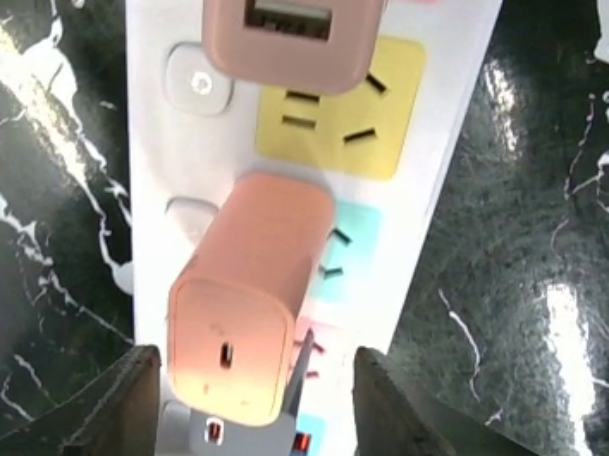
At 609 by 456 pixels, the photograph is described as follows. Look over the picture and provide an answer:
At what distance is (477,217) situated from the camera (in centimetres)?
20.1

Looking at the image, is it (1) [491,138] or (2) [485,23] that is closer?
(2) [485,23]

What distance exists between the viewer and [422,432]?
9.5 cm

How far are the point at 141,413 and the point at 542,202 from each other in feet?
0.42

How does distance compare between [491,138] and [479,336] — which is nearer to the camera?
[491,138]

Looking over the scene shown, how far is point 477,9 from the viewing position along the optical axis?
13.8 centimetres

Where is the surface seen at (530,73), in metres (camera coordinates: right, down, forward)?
(0.056, -0.038, 0.174)

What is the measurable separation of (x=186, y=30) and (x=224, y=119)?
0.02 m

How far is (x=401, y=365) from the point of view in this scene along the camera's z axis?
24.0 centimetres

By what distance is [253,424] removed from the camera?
15.4cm

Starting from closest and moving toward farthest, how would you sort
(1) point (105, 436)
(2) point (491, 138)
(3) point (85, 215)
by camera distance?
1. (1) point (105, 436)
2. (2) point (491, 138)
3. (3) point (85, 215)

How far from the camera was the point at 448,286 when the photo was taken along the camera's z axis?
0.712 feet

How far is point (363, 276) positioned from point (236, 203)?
44 millimetres

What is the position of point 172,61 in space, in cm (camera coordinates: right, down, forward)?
(-3.0, -3.8, 15.3)

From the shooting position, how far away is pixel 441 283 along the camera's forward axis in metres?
0.22

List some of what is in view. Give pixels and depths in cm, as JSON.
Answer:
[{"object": "orange-peach plug", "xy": [241, 296], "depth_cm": 13.2}]

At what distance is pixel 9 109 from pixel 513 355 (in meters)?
0.18

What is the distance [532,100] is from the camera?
178 millimetres
